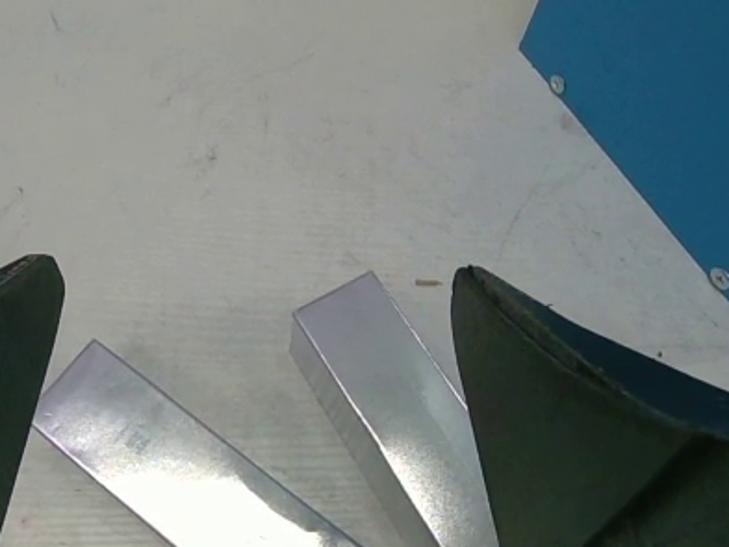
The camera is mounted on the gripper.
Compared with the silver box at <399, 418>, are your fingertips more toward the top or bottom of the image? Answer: The fingertips are closer to the top edge than the silver box at <399, 418>.
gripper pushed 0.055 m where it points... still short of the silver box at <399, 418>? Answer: Nope
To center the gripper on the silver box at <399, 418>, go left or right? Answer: From what I can see, right.
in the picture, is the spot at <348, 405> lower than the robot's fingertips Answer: Yep.
